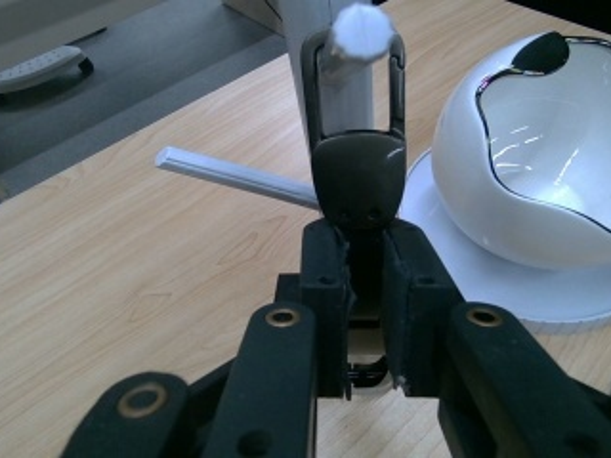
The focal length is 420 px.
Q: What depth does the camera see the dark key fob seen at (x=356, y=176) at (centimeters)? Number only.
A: 10.5
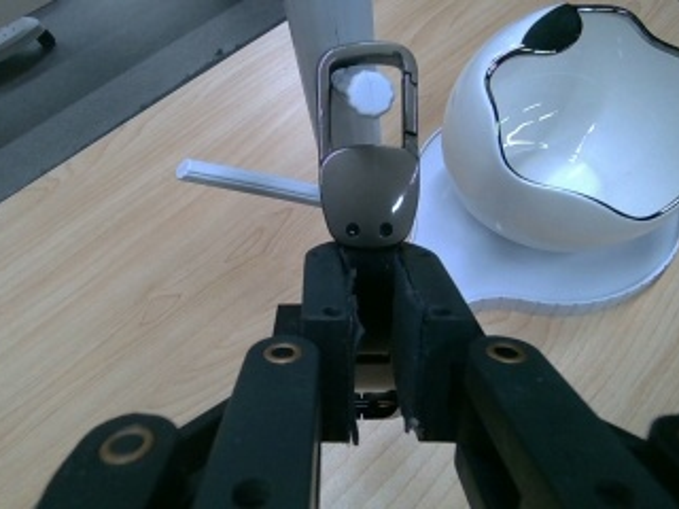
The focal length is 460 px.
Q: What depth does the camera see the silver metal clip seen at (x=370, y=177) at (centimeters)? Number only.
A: 11.3
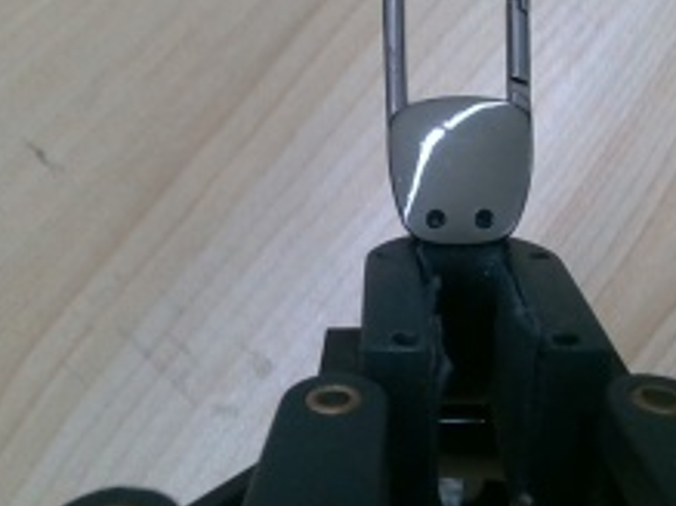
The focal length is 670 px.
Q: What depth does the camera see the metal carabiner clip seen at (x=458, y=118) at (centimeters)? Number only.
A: 10.9
